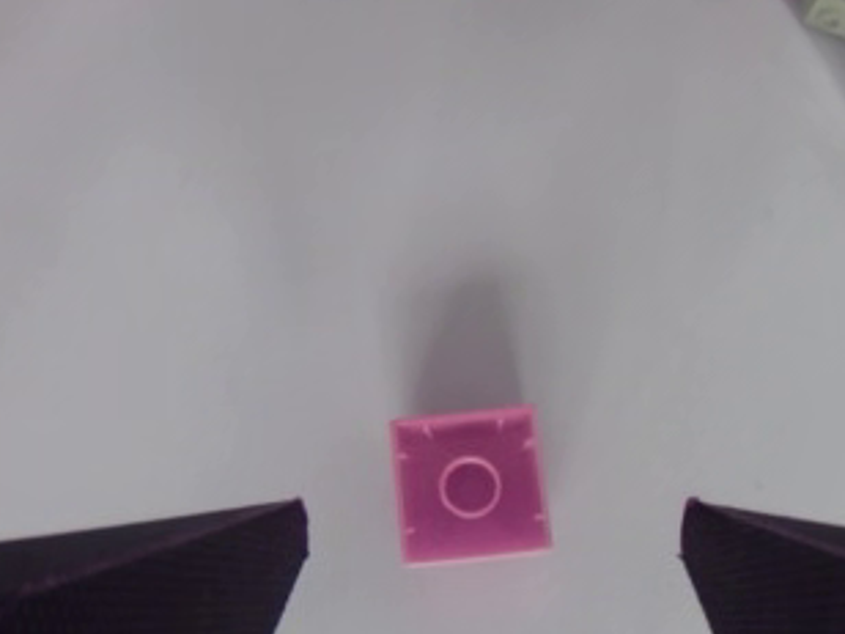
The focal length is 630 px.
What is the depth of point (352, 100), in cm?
17.9
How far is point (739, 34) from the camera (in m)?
0.193
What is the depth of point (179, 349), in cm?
15.7
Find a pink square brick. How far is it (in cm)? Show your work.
Location: (467, 484)
Opposite edges: (461, 412), (477, 557)
Span in pixels = √((477 - 461)² + (557 - 412)²) = 146 px
Real span ≈ 3.1 cm
Depth = focal length × real span / span in pixels = 630 × 3.1 / 146 = 13.4 cm
